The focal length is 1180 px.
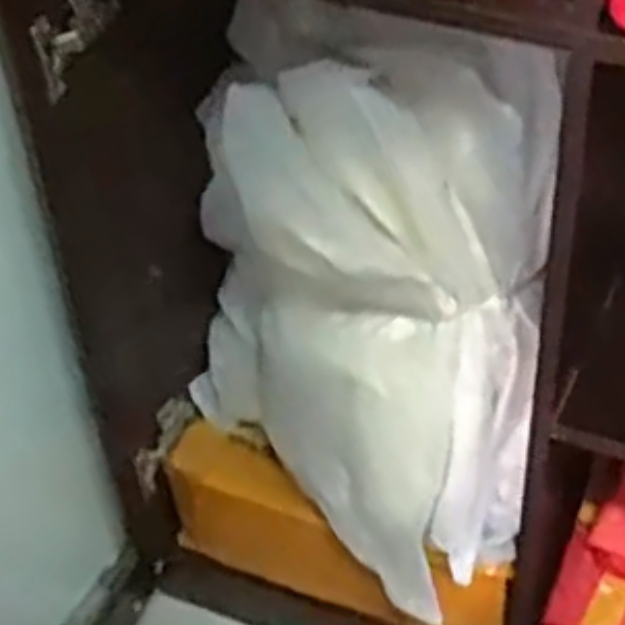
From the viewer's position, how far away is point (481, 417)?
0.989 meters

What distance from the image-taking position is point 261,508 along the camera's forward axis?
3.824ft

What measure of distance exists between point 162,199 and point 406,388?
316mm

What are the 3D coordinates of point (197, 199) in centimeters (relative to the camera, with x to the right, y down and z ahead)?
(-11.0, -10.9, 115.2)

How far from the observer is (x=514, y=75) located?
0.823 m

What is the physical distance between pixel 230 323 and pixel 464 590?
0.359 meters

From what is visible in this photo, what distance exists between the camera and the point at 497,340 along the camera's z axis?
96.6 centimetres

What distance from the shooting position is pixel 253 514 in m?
1.173

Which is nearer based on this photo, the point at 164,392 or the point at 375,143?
the point at 375,143

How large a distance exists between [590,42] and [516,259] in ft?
0.837

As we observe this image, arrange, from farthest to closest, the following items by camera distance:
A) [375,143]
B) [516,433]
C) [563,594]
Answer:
[563,594], [516,433], [375,143]

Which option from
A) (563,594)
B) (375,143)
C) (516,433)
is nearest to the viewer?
(375,143)

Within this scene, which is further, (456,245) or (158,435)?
(158,435)

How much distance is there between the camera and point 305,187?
36.20 inches

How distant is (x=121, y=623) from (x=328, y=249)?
1.775ft

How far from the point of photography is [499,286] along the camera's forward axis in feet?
3.069

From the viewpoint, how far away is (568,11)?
68.7 cm

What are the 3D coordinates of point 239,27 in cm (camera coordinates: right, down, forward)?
(-6.5, -25.6, 107.2)

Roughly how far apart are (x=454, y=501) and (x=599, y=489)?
0.166m

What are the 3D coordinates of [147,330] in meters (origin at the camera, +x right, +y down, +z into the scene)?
(-0.154, 0.017, 1.134)

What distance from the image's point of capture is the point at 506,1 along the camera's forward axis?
696mm

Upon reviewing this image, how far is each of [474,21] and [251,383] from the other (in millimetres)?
590

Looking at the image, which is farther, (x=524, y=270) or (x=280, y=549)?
(x=280, y=549)
